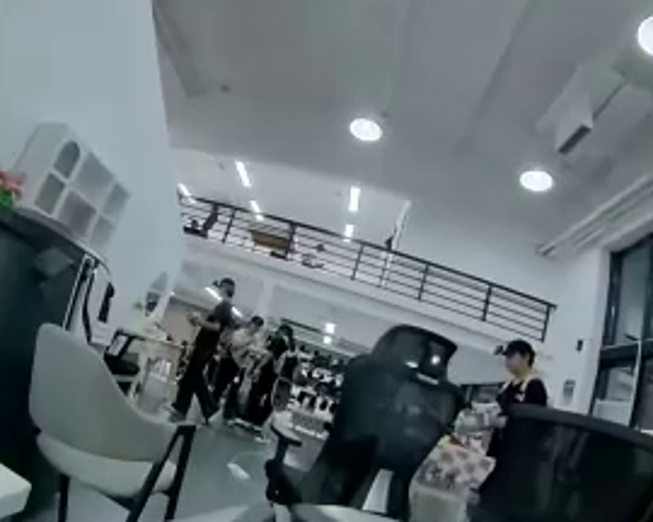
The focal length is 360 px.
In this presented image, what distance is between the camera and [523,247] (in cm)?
688.5

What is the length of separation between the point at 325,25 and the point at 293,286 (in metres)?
4.22

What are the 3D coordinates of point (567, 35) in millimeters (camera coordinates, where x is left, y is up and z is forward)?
(-3167, 3040, 4214)

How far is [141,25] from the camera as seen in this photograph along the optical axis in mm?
2756

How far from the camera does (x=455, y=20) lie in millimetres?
4721

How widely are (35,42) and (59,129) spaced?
58.8 cm

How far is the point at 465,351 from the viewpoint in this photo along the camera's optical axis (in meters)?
6.29

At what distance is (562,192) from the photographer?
6.23 meters

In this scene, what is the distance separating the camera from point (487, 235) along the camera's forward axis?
22.935 feet

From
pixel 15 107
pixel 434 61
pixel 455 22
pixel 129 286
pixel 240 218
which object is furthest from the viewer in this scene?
pixel 240 218

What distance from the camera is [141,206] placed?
3.51 meters

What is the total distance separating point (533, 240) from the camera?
7048 mm

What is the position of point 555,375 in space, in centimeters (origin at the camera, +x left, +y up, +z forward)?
(-400.9, -184.2, 571.6)

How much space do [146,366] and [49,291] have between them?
121.33 inches

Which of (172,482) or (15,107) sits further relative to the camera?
(15,107)

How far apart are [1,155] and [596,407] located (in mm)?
7578

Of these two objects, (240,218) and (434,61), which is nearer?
(434,61)

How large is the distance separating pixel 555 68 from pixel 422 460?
5.69 meters

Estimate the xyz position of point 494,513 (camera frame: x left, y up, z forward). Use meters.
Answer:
(-0.524, -0.722, 0.892)

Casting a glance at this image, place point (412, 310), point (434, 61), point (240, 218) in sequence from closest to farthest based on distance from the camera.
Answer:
point (434, 61) < point (412, 310) < point (240, 218)

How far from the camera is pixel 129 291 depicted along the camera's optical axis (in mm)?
3555

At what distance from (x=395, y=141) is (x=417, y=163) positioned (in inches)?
24.47

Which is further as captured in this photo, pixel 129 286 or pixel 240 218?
pixel 240 218
